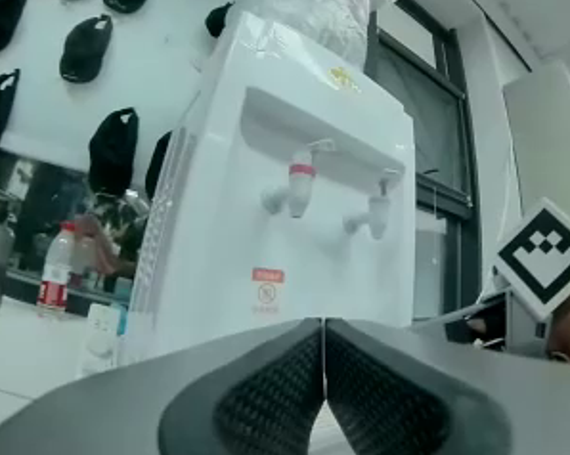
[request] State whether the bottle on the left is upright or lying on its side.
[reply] The bottle is upright.
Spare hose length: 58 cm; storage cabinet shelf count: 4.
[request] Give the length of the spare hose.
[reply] The spare hose is 58 cm long.
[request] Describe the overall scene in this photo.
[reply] A white water dispenser with two taps stands in front of a dark gripper, whose two jaws reach in from the bottom of the view. Black caps hang on the pale wall to the left, above a bottle with a red cap. On the right are a dark-framed window and a black-and-white square marker.
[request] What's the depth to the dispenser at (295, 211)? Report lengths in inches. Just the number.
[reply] 10.0
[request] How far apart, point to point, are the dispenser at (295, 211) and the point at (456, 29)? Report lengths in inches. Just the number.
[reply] 99.3
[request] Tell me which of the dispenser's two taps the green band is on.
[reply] Neither tap has a green band; the band is red, and it's on the left tap.
